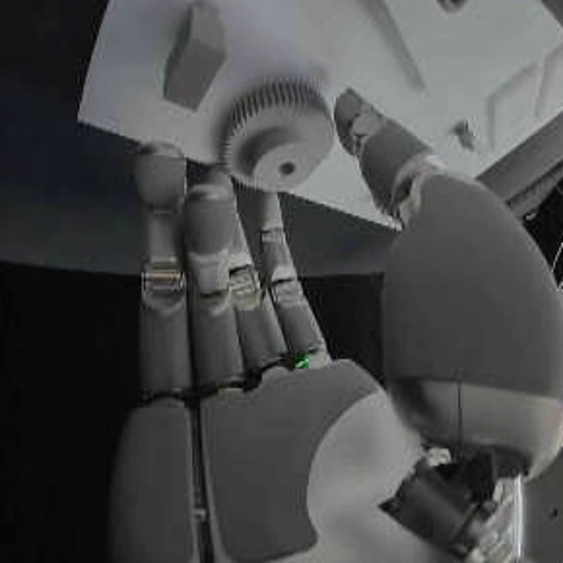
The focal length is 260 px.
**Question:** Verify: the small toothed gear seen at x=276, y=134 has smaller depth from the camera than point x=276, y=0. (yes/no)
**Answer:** No

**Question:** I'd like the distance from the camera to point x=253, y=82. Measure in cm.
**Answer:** 10.2 cm

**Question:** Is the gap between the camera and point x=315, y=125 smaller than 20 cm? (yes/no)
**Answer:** Yes

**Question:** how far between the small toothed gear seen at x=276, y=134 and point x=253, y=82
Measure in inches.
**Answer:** 0.9 in

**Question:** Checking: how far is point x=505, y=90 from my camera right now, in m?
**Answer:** 0.127 m

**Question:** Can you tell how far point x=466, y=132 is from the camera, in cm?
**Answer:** 15.8 cm

